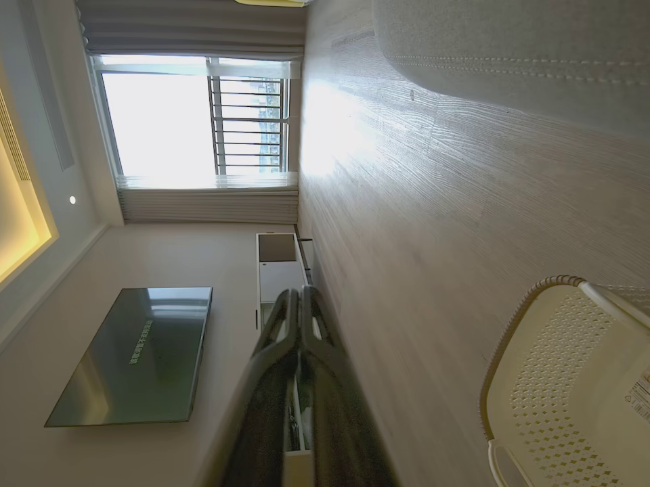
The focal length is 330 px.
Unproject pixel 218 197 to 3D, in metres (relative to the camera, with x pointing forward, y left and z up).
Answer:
(3.423, 1.115, 0.475)

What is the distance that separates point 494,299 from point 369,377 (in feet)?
3.188

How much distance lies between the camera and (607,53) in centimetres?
14.0

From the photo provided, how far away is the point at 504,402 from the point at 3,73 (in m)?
3.126

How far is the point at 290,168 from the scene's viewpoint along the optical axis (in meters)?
3.564

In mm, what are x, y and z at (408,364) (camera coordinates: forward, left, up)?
(1148, -277, -407)

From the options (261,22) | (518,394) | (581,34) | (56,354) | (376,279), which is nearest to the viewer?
(581,34)

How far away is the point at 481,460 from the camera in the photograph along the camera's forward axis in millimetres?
779

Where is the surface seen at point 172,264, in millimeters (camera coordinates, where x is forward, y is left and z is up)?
(2810, 1325, -187)

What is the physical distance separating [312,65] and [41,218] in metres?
2.453

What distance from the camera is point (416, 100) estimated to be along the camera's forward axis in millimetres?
1016

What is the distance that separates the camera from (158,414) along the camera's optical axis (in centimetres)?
159.1

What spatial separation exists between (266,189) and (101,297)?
1802 mm

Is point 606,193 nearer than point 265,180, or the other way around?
point 606,193

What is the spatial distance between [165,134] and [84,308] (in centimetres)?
183.1

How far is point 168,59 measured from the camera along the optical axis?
2919mm

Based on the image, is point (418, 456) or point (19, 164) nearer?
point (418, 456)

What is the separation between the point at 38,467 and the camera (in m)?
1.379

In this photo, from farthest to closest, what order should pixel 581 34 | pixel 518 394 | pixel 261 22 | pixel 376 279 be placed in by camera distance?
pixel 261 22 → pixel 376 279 → pixel 518 394 → pixel 581 34

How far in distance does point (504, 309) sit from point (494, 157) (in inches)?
12.03

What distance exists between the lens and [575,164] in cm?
53.4

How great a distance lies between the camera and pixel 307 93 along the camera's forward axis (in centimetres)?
290.9

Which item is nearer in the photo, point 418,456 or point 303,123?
point 418,456
